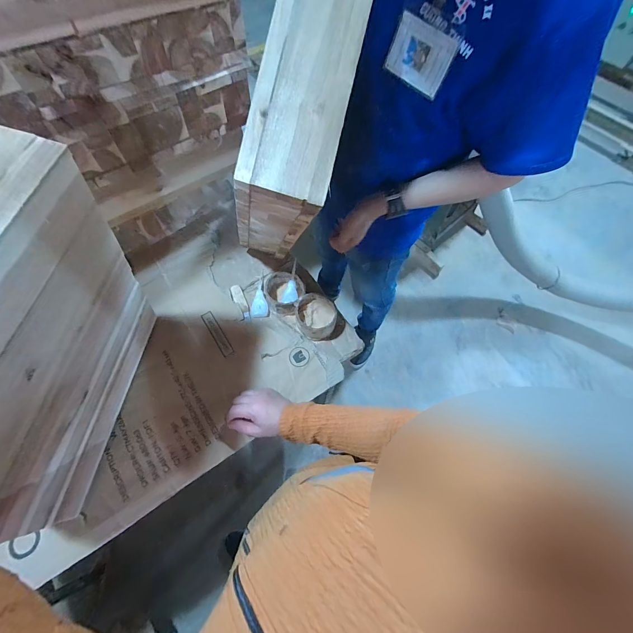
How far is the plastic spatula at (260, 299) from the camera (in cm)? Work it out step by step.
Endpoints: (263, 280), (263, 317)
Actual size: about 8.2 cm
Size in the image = 317 - 280 = 37 px
Focal length: about 310 px
Distance from the camera = focal length * actual size / size in the image = 310 * 8.2 / 37 = 68.7 cm
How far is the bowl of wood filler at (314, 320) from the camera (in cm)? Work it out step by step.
Endpoints: (316, 293), (316, 341)
Actual size: about 9.7 cm
Size in the image = 341 - 293 = 48 px
Distance from the camera = focal length * actual size / size in the image = 310 * 9.7 / 48 = 62.6 cm
